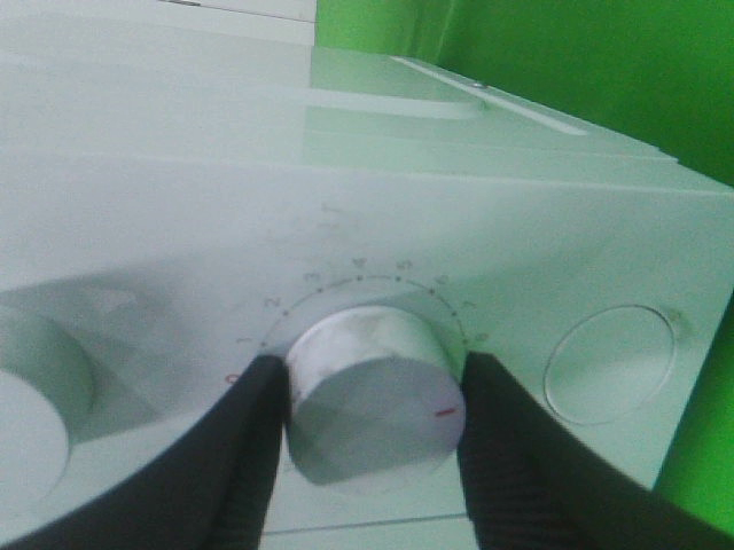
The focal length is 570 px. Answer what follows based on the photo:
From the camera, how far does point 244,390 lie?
0.327ft

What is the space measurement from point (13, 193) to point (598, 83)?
0.195 m

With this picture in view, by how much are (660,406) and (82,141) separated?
0.144 m

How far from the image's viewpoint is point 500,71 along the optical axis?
11.41 inches

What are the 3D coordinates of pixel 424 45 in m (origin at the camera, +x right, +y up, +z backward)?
(0.040, 0.146, -0.402)

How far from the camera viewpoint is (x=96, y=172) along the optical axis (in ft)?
0.316

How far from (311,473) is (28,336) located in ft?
0.188

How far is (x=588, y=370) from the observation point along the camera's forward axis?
0.137m

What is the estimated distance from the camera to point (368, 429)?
110mm

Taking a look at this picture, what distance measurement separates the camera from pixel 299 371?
11.2cm

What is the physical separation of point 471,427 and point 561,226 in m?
0.045

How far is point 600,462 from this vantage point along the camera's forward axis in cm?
8.5

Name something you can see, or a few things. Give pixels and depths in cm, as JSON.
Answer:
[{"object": "round button", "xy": [608, 364], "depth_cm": 13.7}]

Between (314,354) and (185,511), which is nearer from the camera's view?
(185,511)

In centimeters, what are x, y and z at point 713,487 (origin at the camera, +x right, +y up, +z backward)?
(9.8, -6.6, -16.4)

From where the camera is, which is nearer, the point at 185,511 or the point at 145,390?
the point at 185,511

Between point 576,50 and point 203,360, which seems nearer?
point 203,360

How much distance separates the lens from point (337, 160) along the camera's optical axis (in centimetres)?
10.8
